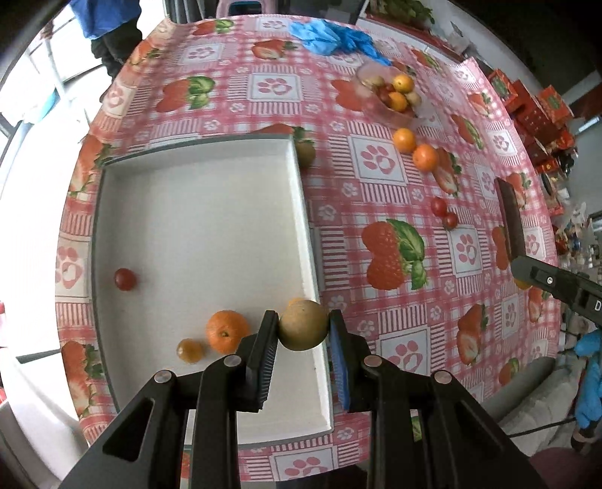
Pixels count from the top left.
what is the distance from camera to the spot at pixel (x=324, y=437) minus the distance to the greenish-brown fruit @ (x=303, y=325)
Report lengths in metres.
0.092 m
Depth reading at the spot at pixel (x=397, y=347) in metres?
0.235 m
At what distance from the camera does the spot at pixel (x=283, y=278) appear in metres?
0.223 m
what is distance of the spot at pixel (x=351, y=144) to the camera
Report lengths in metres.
0.271 m
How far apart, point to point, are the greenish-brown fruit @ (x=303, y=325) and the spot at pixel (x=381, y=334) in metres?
0.161 m
